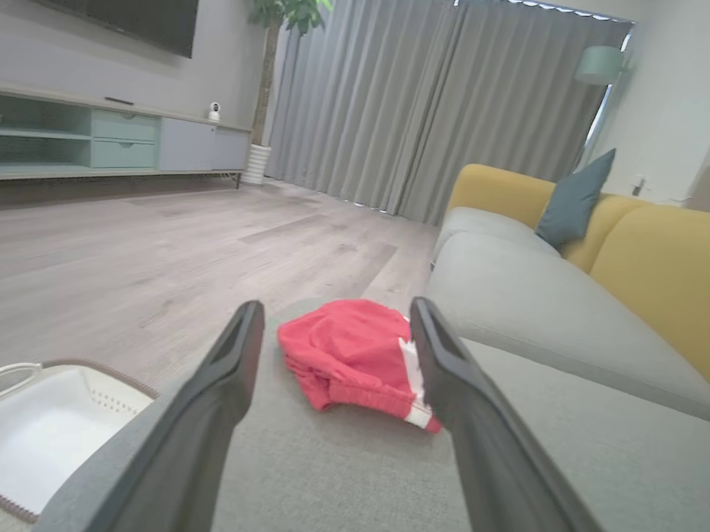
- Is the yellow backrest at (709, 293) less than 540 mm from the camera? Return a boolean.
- false
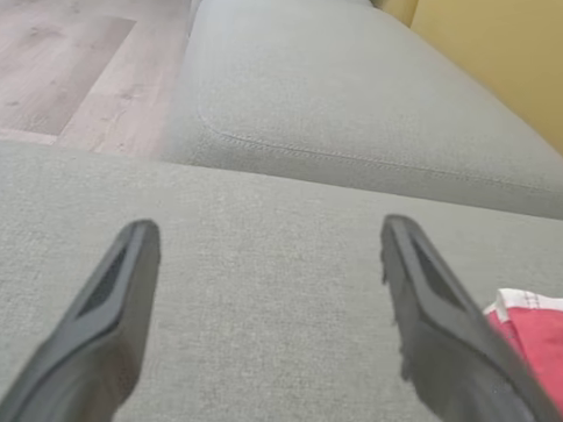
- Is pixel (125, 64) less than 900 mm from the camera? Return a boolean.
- false
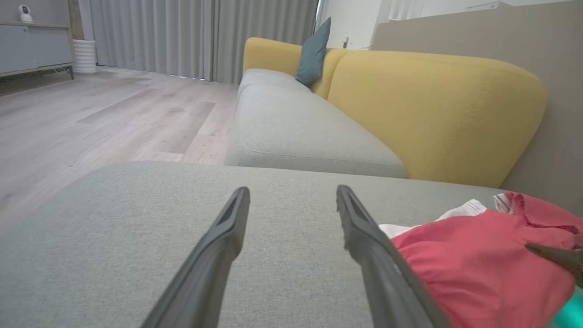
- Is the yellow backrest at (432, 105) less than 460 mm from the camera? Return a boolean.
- false
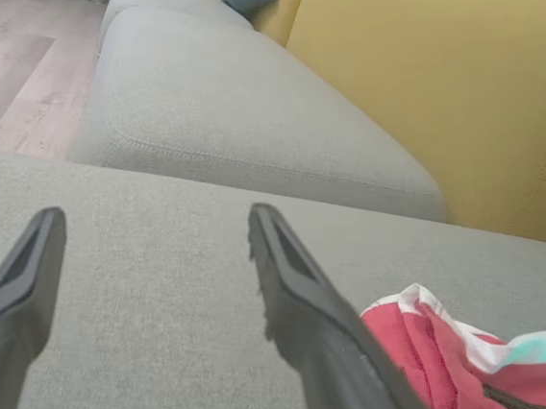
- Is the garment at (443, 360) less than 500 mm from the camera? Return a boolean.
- true
